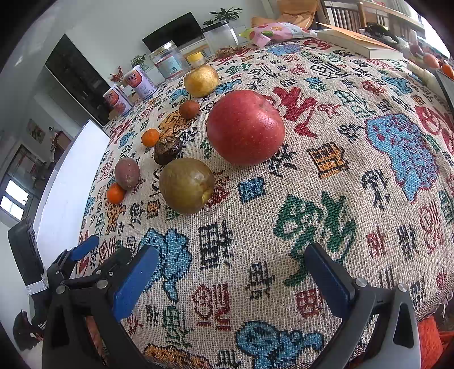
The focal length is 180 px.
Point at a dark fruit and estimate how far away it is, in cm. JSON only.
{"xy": [186, 181], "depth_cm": 13.2}
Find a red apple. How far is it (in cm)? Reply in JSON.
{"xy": [245, 127], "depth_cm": 11.8}
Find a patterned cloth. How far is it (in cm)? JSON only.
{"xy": [360, 180], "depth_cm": 11.3}
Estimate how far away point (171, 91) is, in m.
0.39
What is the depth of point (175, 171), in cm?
13.4
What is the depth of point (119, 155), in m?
0.32
